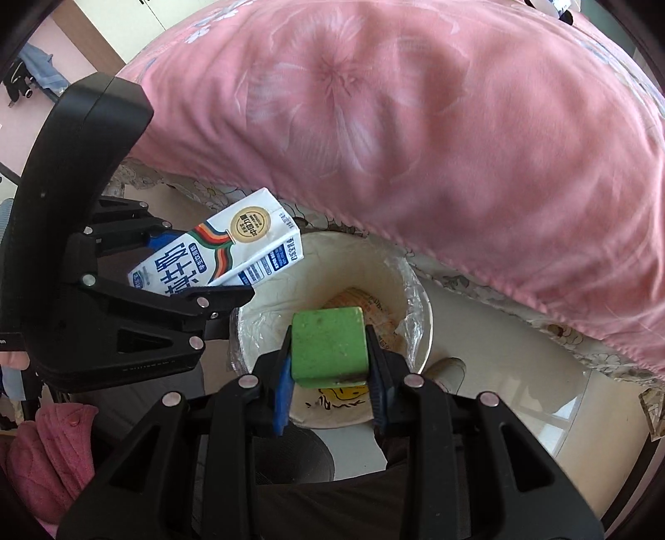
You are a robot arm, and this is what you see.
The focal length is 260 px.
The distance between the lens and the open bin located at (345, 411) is 278 millimetres.
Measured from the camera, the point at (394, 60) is 105 millimetres away.
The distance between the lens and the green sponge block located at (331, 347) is 95 millimetres.
